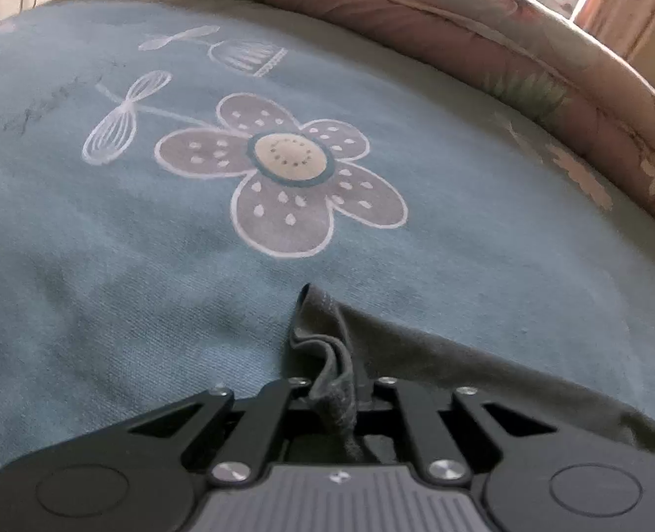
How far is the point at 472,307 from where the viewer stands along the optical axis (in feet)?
0.67

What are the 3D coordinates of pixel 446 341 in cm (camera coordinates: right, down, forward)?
(5.9, 3.7, 17.3)

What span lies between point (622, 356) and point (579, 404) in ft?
0.41

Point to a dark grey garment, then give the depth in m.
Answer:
(441,364), 0.164 m

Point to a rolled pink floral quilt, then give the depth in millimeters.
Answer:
(514,59), 496 millimeters

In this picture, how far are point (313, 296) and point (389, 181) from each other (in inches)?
5.04

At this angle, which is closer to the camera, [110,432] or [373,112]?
[110,432]

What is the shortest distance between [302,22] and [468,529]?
62.4 cm

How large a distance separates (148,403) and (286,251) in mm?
102

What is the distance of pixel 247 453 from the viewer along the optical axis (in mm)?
64

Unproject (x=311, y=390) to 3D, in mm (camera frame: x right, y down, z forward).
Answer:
(-5, 38, 108)

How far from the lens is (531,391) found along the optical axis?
0.16 meters

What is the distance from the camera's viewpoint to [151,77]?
26.7 centimetres

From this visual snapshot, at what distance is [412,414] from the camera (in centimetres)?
8.1

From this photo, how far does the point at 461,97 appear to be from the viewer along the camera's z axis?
1.536 ft

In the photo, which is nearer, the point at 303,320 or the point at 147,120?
the point at 303,320

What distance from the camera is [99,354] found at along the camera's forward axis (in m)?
0.13

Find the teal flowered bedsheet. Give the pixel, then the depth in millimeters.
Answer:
[96, 240], 157 millimeters

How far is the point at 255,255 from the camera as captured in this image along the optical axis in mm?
182

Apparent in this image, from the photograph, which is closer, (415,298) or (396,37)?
(415,298)
